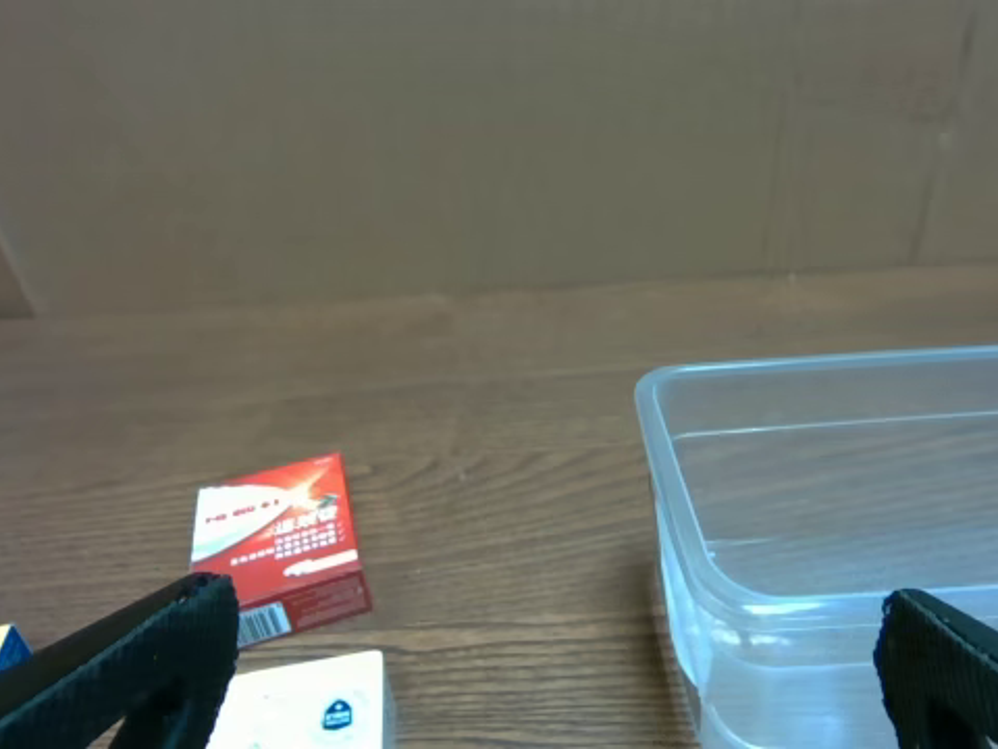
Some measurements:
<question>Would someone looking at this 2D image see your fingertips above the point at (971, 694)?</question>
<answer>Yes.</answer>
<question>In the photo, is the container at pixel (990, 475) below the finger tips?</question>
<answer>No.</answer>
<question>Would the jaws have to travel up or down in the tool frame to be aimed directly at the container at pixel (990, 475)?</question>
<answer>Down.</answer>
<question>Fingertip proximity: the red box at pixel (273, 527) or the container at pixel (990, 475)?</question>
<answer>The red box.</answer>
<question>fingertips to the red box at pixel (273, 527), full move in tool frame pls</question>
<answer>Left by 132 mm, down by 130 mm, forward by 181 mm.</answer>
